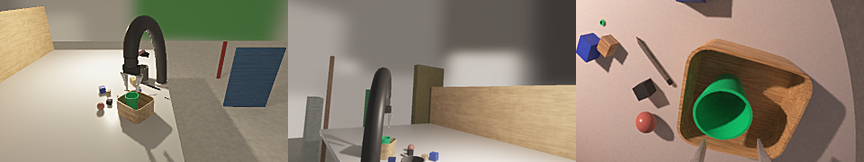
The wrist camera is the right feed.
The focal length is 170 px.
Taken left-right from the claw, the ball near (646,122) is located 0.147 meters to the left.
From where the picture was taken, the cup near (723,108) is about 0.250 meters away.
The remaining forward travel before the fingers are even with the ball near (646,122) is 0.086 meters.
The Euclidean distance from the gripper fingertips to the block near (644,89) is 0.171 meters.
Relative to the jaws, the side-to-side position of the cup near (723,108) is 0.013 meters to the left.
